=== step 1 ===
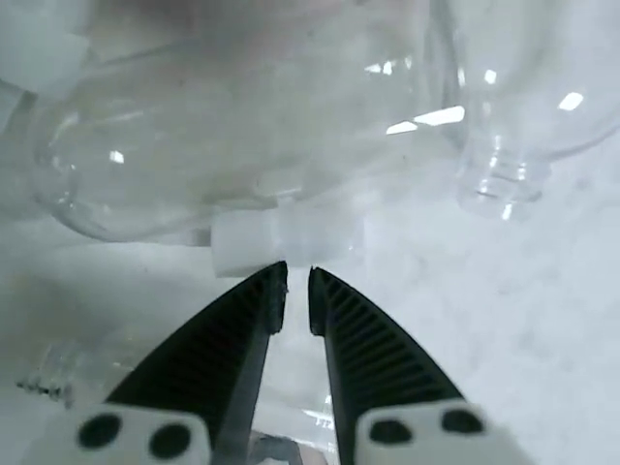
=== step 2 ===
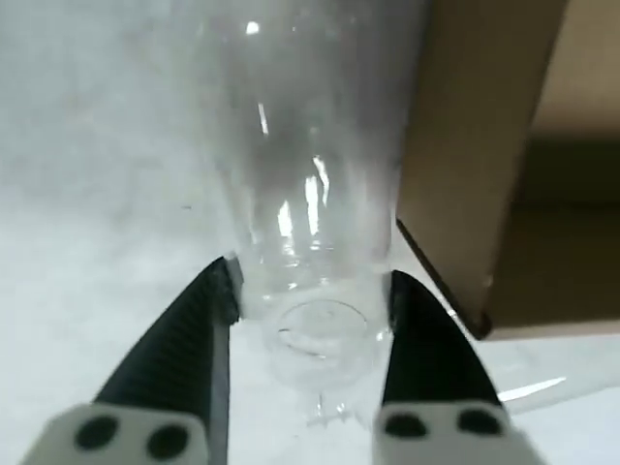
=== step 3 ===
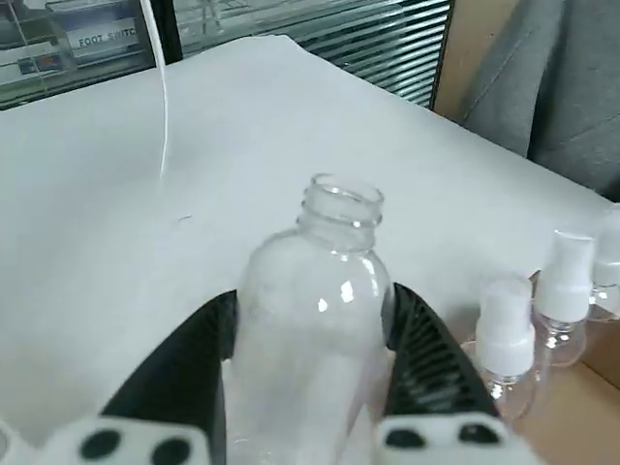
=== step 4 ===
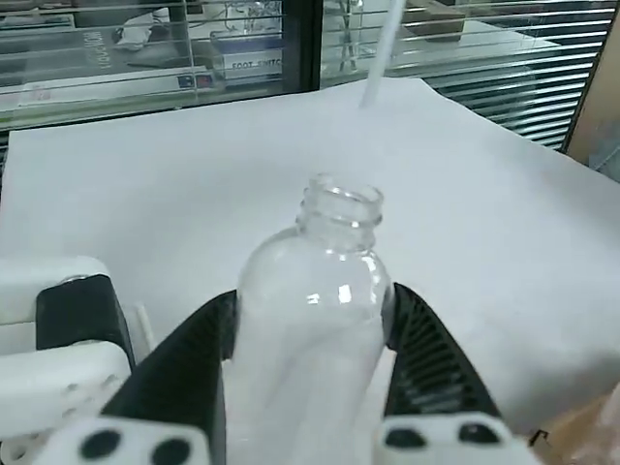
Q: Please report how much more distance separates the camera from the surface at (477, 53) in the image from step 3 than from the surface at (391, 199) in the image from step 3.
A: 54.8 centimetres
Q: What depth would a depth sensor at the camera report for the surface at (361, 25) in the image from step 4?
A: 71.0 centimetres
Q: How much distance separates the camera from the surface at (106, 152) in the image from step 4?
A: 51.1 centimetres
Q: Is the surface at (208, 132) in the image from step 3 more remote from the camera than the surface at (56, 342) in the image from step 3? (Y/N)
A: Y
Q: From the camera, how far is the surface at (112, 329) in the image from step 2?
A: 14.1 centimetres
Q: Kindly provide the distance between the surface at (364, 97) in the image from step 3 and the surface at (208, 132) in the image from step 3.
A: 21.0 centimetres
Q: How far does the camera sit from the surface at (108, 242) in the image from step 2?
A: 12.9 centimetres
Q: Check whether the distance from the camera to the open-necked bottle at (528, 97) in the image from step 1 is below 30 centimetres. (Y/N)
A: Y
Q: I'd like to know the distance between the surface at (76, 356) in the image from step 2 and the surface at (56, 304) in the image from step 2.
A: 2.0 centimetres
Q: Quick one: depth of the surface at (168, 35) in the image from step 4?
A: 63.7 centimetres
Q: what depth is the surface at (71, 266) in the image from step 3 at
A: 36.0 centimetres
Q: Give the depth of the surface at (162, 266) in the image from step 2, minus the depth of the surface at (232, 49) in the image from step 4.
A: -54.1 centimetres
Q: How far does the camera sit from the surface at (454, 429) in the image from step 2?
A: 7.5 centimetres
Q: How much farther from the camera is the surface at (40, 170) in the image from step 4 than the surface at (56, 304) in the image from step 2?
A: 34.2 centimetres
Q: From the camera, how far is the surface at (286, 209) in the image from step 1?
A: 14.1 centimetres
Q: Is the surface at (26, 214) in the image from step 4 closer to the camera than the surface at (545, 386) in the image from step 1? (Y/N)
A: N
